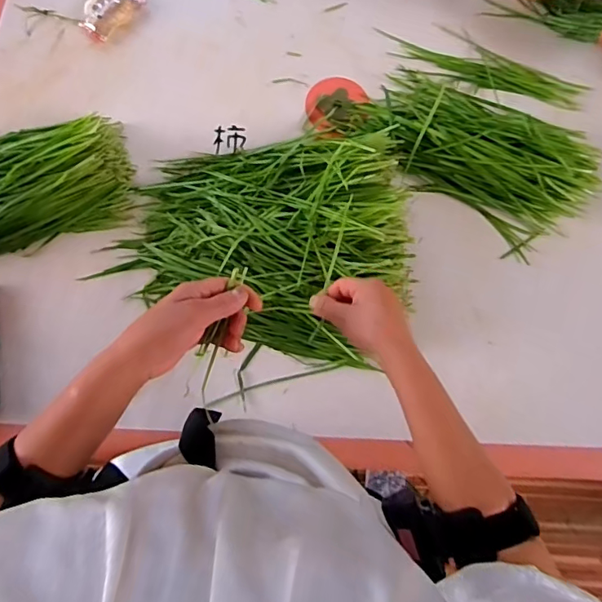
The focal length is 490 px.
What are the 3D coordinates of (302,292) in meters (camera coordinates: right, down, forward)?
(-0.001, -0.017, 0.573)

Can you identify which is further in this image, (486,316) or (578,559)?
(578,559)

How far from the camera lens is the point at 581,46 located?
0.71 meters

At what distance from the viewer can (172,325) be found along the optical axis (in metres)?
0.41

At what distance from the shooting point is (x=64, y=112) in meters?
0.67

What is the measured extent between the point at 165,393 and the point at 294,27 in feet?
1.90

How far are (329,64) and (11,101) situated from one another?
49.2 centimetres

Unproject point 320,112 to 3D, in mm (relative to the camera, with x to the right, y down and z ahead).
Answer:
(29, -285, 686)

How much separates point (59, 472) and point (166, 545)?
0.16m

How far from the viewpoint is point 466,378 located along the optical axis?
0.65 meters

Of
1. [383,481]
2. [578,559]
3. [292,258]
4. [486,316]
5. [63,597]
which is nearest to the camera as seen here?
[63,597]

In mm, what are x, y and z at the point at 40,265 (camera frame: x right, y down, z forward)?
(-355, -53, 636)

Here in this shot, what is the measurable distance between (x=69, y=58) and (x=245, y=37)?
279mm

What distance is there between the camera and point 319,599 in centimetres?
26.3

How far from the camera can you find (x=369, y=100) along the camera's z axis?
679 mm

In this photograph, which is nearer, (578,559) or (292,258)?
(292,258)

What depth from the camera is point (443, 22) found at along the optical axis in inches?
28.21

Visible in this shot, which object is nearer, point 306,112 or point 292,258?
point 292,258

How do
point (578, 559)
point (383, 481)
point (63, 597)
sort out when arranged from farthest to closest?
1. point (578, 559)
2. point (383, 481)
3. point (63, 597)

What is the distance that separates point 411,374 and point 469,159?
13.12 inches

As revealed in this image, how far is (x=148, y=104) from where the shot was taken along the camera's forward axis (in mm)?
679

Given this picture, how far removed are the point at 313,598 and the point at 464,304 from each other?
471mm

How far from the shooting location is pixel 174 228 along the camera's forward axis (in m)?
0.64
